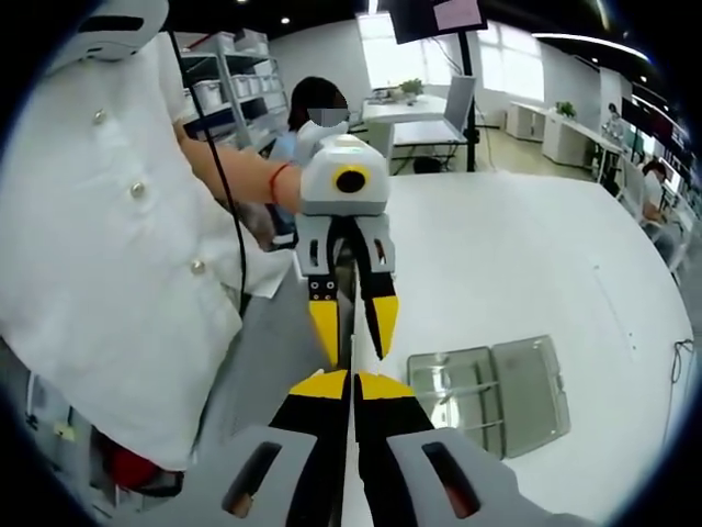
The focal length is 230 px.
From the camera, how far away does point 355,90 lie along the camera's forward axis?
3.383 metres

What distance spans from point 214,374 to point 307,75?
15.362 feet

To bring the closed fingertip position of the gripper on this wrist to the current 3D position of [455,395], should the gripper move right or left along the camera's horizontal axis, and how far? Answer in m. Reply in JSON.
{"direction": "right", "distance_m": 0.139}

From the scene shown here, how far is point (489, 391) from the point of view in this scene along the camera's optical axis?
0.774 feet

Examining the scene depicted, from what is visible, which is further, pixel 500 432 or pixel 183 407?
pixel 500 432

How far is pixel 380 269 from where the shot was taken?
0.627 feet

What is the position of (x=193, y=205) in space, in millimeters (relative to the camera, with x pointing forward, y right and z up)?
(180, -152, 60)

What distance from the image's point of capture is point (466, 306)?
1.172 ft

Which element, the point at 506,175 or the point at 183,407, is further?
the point at 506,175

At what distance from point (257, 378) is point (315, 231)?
17.4cm

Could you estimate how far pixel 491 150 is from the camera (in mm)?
2669

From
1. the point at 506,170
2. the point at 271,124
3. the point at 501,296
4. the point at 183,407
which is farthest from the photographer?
the point at 271,124

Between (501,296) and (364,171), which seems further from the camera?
(501,296)

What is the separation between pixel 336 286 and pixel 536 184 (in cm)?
84.3

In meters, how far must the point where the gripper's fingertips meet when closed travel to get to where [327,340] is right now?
0.044

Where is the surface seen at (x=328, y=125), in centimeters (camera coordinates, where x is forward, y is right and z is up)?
(17.0, -2.0, 12.1)

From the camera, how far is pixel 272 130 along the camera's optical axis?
2440mm

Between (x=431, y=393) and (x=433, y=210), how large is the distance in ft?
1.466

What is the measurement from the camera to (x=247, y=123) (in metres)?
1.872

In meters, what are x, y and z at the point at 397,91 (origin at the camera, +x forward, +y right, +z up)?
(2.395, 0.612, 2.360)

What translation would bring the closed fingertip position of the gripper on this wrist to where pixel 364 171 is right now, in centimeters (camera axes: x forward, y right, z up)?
(3.9, 0.6, 13.5)

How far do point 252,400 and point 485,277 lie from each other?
16.70 inches

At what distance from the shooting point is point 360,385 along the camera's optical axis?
95mm

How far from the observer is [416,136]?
72.1cm

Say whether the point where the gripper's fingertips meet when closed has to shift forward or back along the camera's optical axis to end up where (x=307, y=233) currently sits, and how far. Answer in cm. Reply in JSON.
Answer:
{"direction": "forward", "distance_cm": 6.9}

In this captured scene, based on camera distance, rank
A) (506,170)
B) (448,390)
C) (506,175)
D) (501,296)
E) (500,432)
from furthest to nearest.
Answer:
1. (506,170)
2. (506,175)
3. (501,296)
4. (448,390)
5. (500,432)

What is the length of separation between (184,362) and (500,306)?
443 mm
